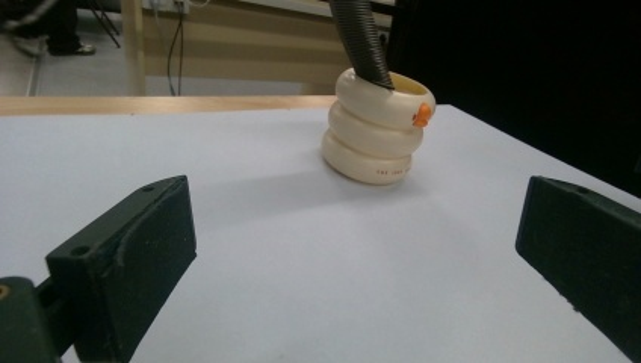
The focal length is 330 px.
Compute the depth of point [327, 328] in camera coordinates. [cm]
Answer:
19.9
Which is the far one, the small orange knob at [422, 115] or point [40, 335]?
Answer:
small orange knob at [422, 115]
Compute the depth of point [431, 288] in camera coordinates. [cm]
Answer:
24.7
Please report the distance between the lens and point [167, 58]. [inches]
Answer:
55.7
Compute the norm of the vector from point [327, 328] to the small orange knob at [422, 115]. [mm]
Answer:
205
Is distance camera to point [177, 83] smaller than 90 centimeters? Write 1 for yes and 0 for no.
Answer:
0
